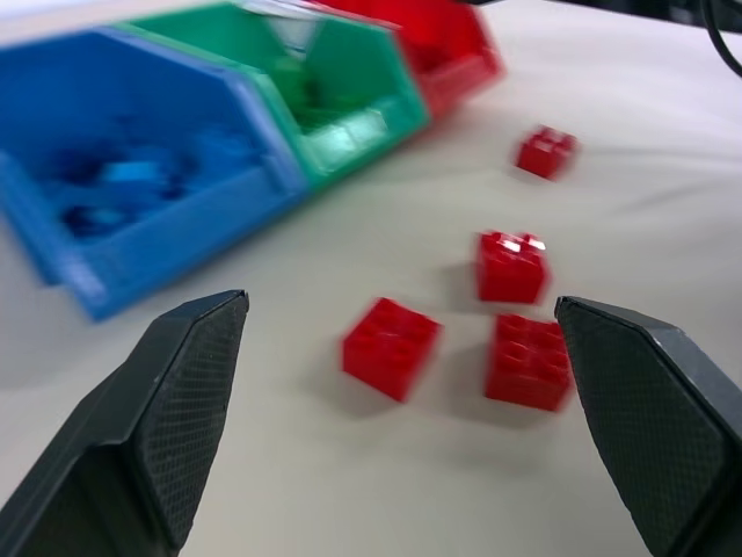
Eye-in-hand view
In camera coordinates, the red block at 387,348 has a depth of 0.179 metres.
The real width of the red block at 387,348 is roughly 0.030 metres.
